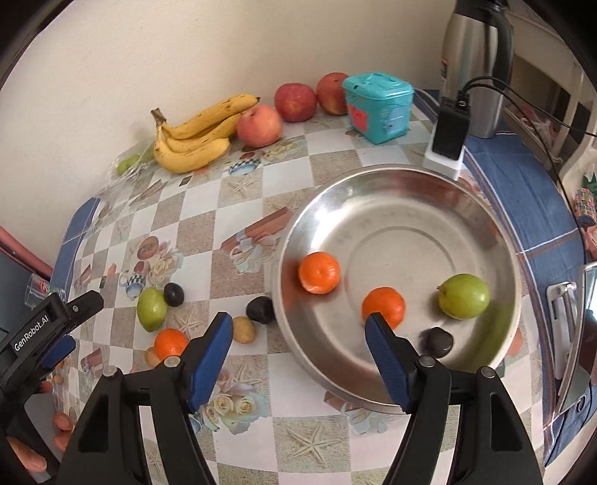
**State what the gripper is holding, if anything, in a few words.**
Nothing, it's empty.

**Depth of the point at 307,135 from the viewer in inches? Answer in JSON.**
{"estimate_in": 12.6}

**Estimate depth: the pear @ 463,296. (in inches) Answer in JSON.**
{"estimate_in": 5.7}

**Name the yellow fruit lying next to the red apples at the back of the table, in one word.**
Bananas

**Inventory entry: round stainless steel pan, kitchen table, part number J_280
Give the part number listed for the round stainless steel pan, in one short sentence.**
The part number is J_280.

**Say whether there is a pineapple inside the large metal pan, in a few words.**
No, there isn't.

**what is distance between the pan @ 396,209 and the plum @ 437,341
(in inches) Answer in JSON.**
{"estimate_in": 5.6}

